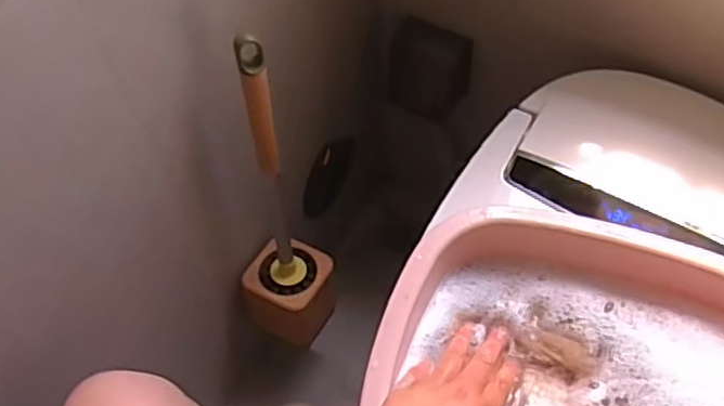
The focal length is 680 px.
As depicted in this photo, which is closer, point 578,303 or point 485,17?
point 578,303

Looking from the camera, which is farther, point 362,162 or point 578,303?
point 362,162

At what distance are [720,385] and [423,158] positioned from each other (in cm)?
60.6

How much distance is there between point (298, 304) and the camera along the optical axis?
923 millimetres

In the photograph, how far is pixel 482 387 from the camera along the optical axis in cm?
54.5

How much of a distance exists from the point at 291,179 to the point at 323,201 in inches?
7.01

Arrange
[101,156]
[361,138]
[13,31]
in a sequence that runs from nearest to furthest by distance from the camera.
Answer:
[13,31] → [101,156] → [361,138]

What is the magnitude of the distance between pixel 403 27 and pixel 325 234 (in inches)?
14.41

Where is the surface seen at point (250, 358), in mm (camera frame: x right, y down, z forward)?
(-168, 241, 1059)

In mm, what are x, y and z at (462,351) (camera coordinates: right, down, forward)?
(86, 127, 569)

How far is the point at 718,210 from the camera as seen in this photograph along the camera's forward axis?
0.69 m

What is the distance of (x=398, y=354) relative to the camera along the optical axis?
55.0 cm

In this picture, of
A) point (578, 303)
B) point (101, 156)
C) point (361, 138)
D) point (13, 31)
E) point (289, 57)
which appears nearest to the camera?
point (13, 31)

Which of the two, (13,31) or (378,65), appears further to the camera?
(378,65)

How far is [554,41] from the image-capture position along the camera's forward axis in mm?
1013

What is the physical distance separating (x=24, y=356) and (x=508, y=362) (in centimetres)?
44.3

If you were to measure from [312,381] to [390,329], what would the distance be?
1.959 feet

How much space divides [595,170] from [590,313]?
0.642 feet

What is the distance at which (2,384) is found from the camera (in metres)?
0.65

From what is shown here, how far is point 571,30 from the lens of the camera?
100.4 cm

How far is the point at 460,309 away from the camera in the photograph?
601 mm

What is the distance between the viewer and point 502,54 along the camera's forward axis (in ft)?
3.38

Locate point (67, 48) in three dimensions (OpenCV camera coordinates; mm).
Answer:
(-226, -120, 571)
